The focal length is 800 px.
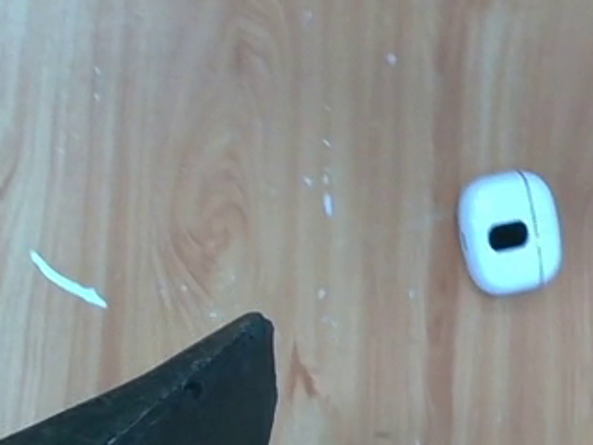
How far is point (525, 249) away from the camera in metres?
0.338

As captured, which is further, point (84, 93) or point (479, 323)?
point (479, 323)

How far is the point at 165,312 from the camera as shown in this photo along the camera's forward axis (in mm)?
340

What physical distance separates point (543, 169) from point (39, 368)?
0.759 ft

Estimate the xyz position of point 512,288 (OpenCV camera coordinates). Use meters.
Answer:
(0.096, 0.029, 0.343)

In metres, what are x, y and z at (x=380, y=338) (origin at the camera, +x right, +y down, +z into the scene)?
(0.039, 0.052, 0.354)

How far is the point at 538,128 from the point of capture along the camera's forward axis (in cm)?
36.5

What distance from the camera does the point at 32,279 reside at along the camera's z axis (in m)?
0.332

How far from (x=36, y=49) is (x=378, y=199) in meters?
0.146

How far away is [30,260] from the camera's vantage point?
13.09 inches

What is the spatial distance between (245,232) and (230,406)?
222 millimetres

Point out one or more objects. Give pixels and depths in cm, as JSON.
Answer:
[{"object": "white charging case", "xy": [510, 232], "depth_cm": 33.8}]

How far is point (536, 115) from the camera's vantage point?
36.4 centimetres

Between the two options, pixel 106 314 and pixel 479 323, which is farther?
pixel 479 323

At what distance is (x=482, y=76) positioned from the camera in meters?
0.360

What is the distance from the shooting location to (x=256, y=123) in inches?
13.57

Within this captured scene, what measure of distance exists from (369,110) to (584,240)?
122 mm
